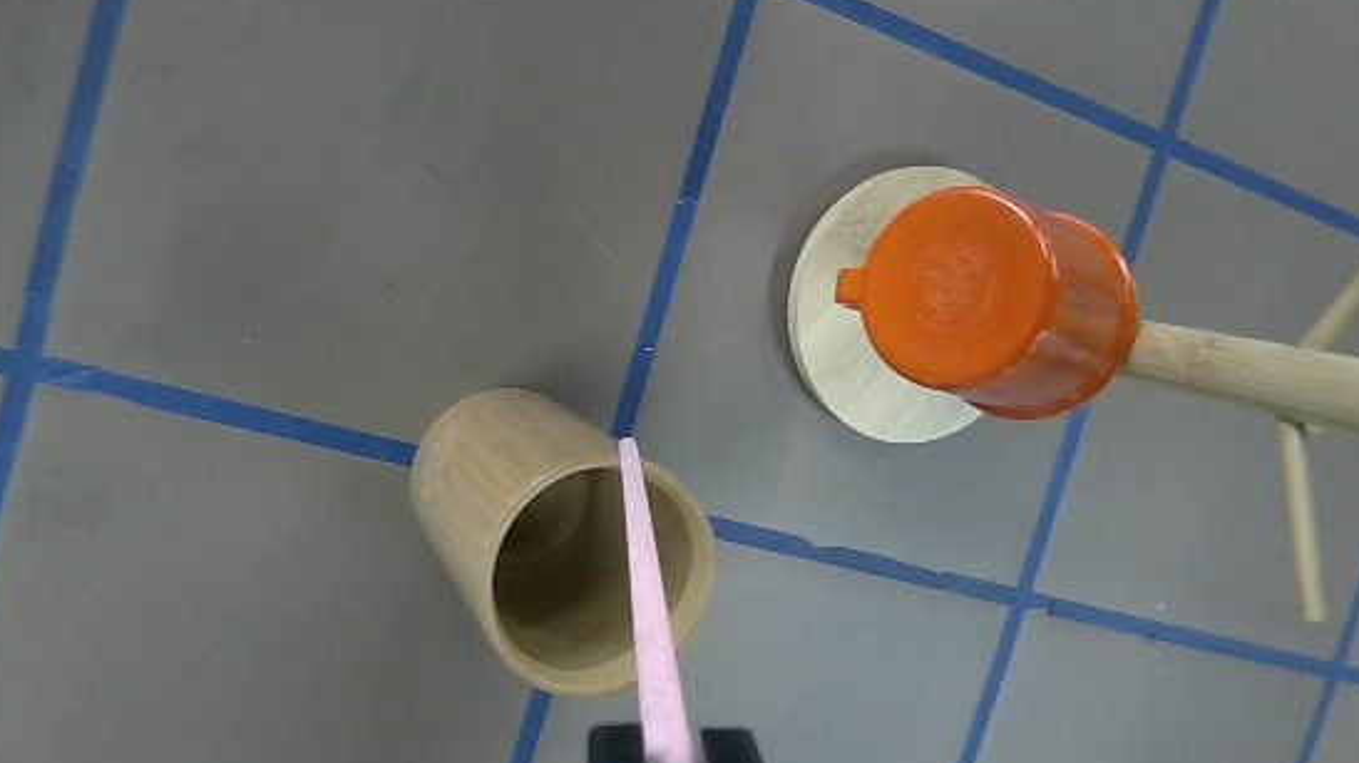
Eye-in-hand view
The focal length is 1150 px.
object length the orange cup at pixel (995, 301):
8.8 centimeters
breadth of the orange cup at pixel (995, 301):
6.3 centimeters
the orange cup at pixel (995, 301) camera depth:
36.0 centimeters
